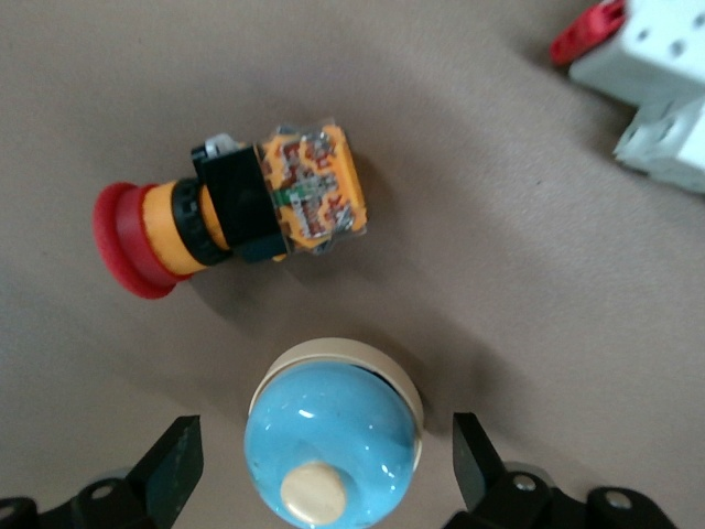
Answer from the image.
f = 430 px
the red-capped orange push-button switch near (220, 222) L-R distance from jaws: Left: 2.7 cm
the red-capped orange push-button switch near (220, 222) vertical displacement from gripper boresight, wrist camera: Up: 7.7 cm
the cream knob near (314, 493) alignment move from the gripper's centerline: Left: 0.2 cm; down: 0.3 cm
